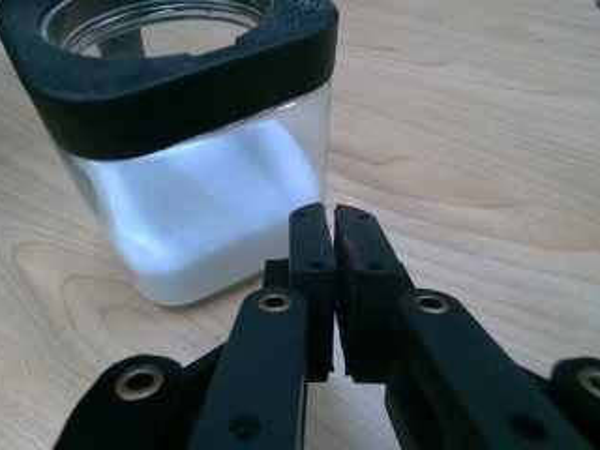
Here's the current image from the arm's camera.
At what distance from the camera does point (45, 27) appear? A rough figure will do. It's roughly 9 cm from the lens.
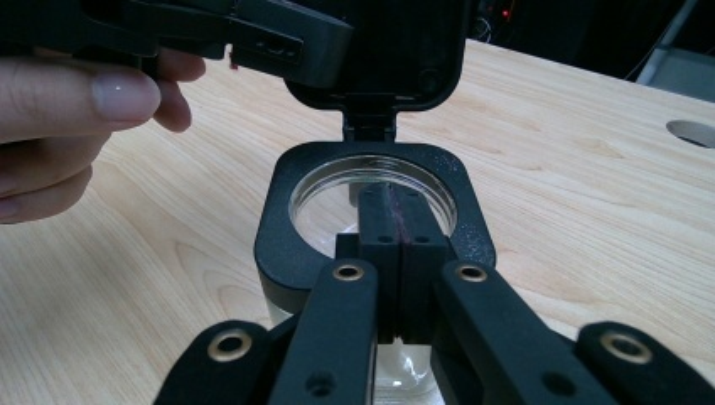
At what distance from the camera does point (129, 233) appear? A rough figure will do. It's roughly 22 cm from the lens.
